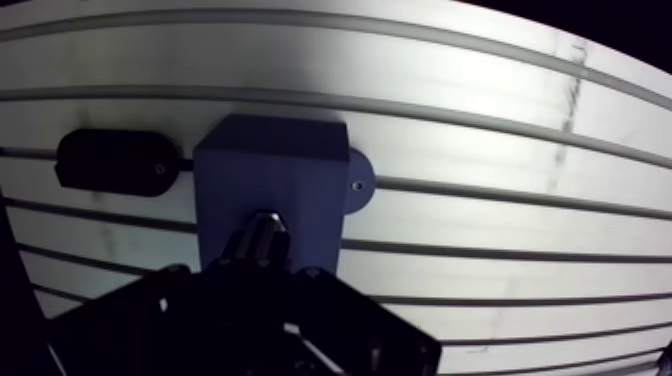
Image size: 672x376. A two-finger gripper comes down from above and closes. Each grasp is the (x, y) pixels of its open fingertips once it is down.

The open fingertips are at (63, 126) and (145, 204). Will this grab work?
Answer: Yes

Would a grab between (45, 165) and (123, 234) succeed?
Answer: No

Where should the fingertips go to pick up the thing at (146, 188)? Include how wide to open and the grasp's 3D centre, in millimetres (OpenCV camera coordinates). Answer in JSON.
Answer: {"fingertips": [[110, 99], [124, 215]], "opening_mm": 89, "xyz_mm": [-154, -27, 242]}

